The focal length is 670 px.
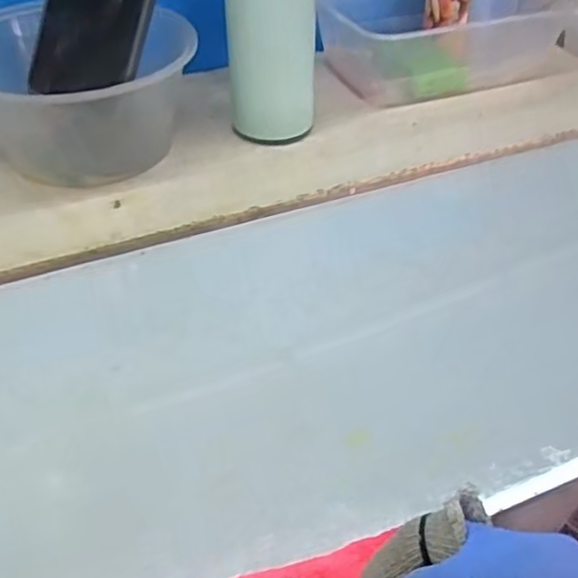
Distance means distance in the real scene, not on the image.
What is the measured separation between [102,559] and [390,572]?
405mm

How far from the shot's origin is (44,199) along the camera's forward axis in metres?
0.454

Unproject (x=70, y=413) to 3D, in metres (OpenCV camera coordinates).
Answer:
(-0.178, 0.101, 0.544)

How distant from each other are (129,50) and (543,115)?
335 millimetres

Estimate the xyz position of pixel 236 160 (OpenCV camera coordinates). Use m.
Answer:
(-0.038, -0.094, 0.488)

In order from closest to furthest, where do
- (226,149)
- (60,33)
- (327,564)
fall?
1. (327,564)
2. (60,33)
3. (226,149)

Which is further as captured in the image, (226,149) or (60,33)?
(226,149)

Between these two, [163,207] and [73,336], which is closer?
[163,207]

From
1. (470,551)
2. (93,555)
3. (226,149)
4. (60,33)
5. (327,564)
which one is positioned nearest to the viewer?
(470,551)

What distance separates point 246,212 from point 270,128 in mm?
90

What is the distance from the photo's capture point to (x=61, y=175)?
47.0cm

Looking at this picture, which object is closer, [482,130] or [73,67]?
[73,67]

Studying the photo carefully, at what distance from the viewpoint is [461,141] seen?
0.515m

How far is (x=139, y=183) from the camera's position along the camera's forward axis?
468 millimetres

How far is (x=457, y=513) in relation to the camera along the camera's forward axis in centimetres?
22.0

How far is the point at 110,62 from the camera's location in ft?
1.424

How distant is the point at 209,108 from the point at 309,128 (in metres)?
0.091

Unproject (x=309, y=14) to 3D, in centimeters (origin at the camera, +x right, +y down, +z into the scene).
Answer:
(1.5, -19.2, 46.9)

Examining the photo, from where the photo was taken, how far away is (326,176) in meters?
0.477

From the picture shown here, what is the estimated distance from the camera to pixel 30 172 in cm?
46.8

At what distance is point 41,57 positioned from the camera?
441mm

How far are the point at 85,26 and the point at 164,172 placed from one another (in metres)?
0.105

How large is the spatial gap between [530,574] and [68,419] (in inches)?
17.14
